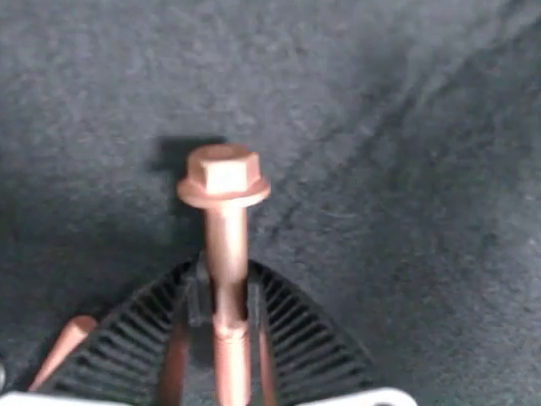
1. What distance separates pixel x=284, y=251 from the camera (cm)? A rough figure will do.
Approximately 11 centimetres
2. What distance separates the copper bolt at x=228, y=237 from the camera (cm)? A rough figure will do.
Approximately 10 centimetres
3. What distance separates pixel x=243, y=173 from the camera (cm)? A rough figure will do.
Approximately 10 centimetres
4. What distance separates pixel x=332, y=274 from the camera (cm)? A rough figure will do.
Approximately 11 centimetres
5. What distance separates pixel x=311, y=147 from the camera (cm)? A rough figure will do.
Approximately 10 centimetres
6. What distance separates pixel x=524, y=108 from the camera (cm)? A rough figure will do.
Approximately 9 centimetres
